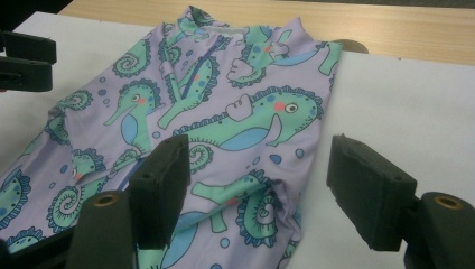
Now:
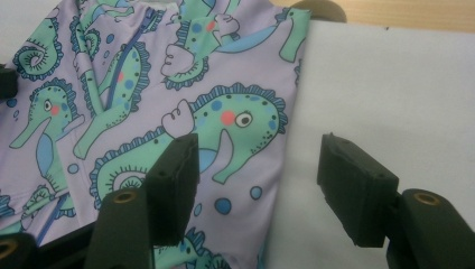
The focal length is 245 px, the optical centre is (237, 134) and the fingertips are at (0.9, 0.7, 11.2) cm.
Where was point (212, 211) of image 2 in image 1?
[267, 161]
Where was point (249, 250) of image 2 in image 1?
[294, 185]
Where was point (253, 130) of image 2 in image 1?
[298, 115]
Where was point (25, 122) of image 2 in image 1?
[114, 108]
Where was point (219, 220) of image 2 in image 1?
[273, 166]
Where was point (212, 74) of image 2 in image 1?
[267, 79]
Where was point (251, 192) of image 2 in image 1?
[296, 152]
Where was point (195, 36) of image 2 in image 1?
[255, 55]
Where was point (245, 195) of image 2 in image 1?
[292, 153]
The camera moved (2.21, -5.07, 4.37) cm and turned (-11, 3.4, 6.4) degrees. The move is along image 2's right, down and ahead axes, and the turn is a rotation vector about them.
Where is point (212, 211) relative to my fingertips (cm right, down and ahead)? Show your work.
Same point in image 1: (267, 161)
Lens distortion: small
Corrected for the turn = (267, 161) rotated by (11, -3.4, -6.4) degrees = (252, 111)
Shift in y = 111 − 211 = -100 px
Pixels from centre = 111 − 134 = -23 px
Depth = (focal length × move down − pixels from centre × move ahead) ÷ shift = (245 × (-5.07) − (-23) × 4.37) ÷ (-100) = (-1242.15 − (-100.51)) ÷ (-100) = -1141.64 ÷ (-100) = 11.4 cm
Right of the camera = (x − centre x) × depth ÷ focal length = (212 − 237) × 11.4 ÷ 245 = -1.2 cm
Down from the camera = (y − centre y) × depth ÷ focal length = (211 − 134) × 11.4 ÷ 245 = 3.6 cm
Offset = (right, down, depth) − fingertips = (-1.2, 3.6, 11.4) − (0.9, 0.7, 11.2) = (-2.1, 2.9, 0.2) cm
Between the fingers? no
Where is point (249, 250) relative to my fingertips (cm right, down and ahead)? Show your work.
Same point in image 1: (294, 185)
Lens distortion: small
Corrected for the turn = (294, 185) rotated by (11, -3.4, -6.4) degrees = (281, 131)
Shift in y = 131 − 250 = -119 px
Pixels from centre = 131 − 134 = -3 px
Depth = (focal length × move down − pixels from centre × move ahead) ÷ shift = (245 × (-5.07) − (-3) × 4.37) ÷ (-119) = (-1242.15 − (-13.11)) ÷ (-119) = -1229.04 ÷ (-119) = 10.3 cm
Right of the camera = (x − centre x) × depth ÷ focal length = (249 − 237) × 10.3 ÷ 245 = 0.5 cm
Down from the camera = (y − centre y) × depth ÷ focal length = (250 − 134) × 10.3 ÷ 245 = 4.9 cm
Offset = (right, down, depth) − fingertips = (0.5, 4.9, 10.3) − (0.9, 0.7, 11.2) = (-0.4, 4.2, -0.9) cm
Between the fingers? no
